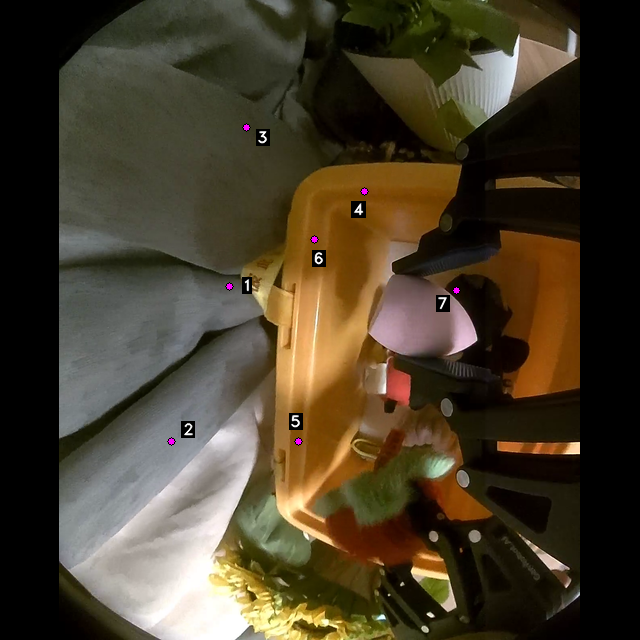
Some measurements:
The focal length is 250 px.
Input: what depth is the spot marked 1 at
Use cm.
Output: Estimated at 16.0 cm.
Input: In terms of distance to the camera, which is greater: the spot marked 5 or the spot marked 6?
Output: The spot marked 5 is the more distant one.
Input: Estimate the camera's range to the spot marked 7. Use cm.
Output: Maybe 16.9 cm.
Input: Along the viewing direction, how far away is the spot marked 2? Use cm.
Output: 10.8 cm, roughly.
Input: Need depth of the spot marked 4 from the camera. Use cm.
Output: I'd estimate 11.8 cm.
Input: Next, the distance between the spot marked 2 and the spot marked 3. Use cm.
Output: I get 17.8 cm.
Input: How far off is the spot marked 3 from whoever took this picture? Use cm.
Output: Roughly 9.2 cm from the viewpoint.
